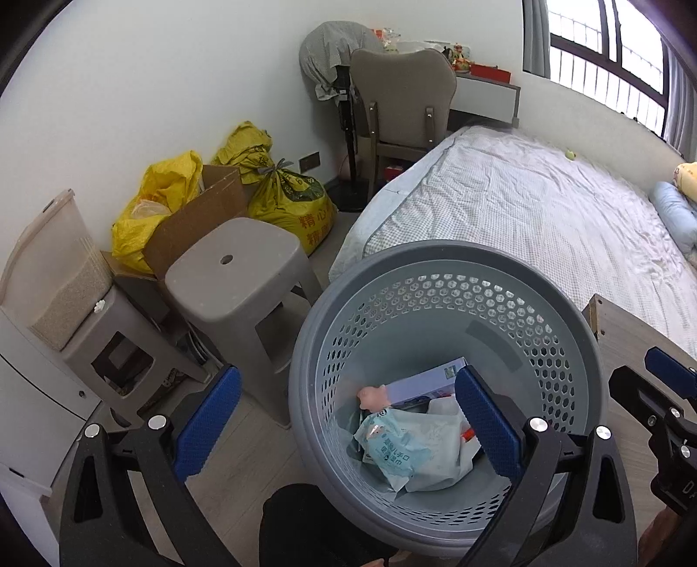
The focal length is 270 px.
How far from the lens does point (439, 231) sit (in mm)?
454

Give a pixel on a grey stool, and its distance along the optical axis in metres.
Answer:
(235, 266), 0.528 metres

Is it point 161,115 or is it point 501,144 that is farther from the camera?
point 501,144

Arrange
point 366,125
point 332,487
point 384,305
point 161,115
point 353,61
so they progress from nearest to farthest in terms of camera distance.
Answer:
point 332,487, point 384,305, point 161,115, point 353,61, point 366,125

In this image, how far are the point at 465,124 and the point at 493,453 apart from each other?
4.832ft

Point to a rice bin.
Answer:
[52, 279]

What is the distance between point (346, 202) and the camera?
58.43 inches

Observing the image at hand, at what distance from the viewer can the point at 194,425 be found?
2.68 inches

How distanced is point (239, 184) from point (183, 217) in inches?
8.86

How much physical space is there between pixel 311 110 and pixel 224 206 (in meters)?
0.885

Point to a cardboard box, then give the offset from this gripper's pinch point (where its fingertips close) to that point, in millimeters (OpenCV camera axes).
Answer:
(205, 214), offset (-416, -260, 544)

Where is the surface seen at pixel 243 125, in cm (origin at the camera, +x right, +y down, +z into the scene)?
(-43.8, -69.0, 89.3)

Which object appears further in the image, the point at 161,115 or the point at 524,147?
the point at 524,147

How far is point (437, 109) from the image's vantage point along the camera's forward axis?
87.1 centimetres

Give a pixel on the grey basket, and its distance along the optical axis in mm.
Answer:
(436, 271), 264 mm

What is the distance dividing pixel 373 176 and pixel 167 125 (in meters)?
1.015

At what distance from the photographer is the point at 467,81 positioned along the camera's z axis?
86.0cm

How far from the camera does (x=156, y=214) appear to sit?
559 millimetres

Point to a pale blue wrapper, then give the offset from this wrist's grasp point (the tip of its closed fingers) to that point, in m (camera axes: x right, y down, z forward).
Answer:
(392, 449), offset (0.051, 0.147, 0.136)

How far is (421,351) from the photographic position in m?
0.343

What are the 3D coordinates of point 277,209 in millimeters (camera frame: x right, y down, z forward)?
(-311, -360, 1097)

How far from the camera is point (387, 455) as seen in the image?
0.874ft
